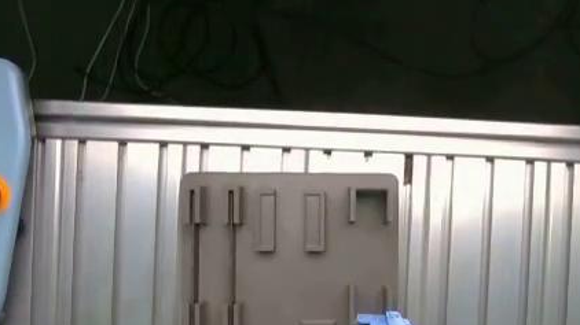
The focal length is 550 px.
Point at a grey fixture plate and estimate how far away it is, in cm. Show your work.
Location: (292, 299)
Edges: (182, 287), (398, 289)
Apparent span = √((398 - 182)² + (289 - 287)²) = 216 px
True span ≈ 20.4 cm
Distance = focal length · true span / apparent span = 550 · 20.4 / 216 = 51.9 cm
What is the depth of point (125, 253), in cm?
52.7
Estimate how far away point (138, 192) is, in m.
0.526
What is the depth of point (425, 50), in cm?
137.2
